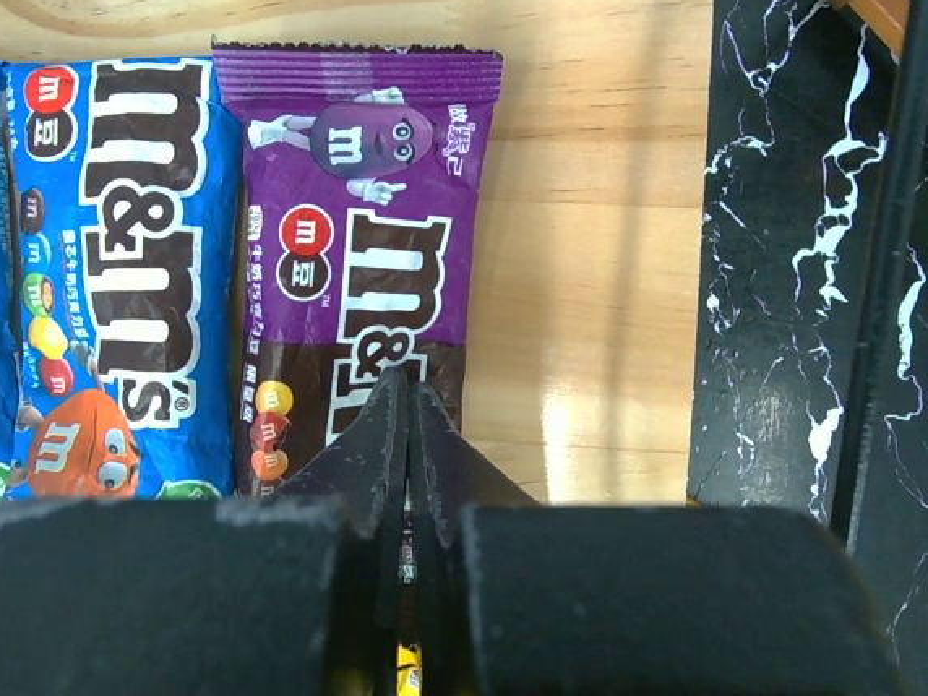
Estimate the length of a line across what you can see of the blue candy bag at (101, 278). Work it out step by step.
True size ≈ 4.9 cm
Edges: (21, 278), (229, 278)
Size in the image = 229 - 21 = 208 px
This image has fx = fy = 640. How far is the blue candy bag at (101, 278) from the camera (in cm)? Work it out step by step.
Distance = focal length × true size / size in the image = 640 × 4.9 / 208 = 15.1 cm
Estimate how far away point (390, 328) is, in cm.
13.7
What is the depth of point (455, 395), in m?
0.14
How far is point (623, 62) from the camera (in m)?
0.15
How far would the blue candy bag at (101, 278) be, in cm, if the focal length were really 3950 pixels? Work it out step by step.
Distance = focal length × true size / size in the image = 3950 × 4.9 / 208 = 93.1 cm
